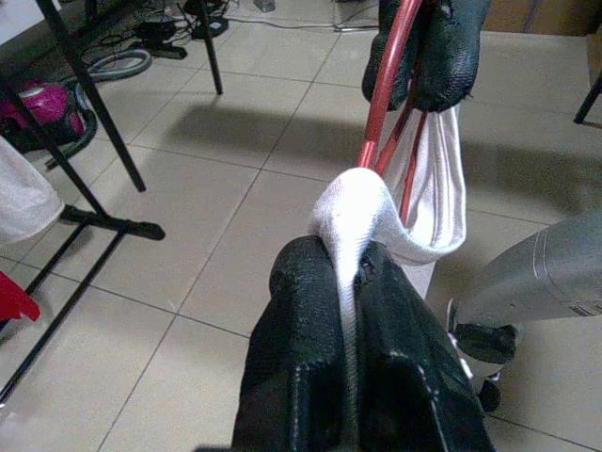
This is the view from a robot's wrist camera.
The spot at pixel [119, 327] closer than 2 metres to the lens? yes
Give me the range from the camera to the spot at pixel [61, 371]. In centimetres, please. Close to 89.1 centimetres.
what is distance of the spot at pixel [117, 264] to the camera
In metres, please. 1.068 metres or so.
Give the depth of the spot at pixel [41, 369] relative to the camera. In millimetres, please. It's about 897 millimetres away.
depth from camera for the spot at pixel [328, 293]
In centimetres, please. Somewhere near 6.9 centimetres.
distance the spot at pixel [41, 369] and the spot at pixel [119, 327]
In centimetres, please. About 19.0 centimetres.
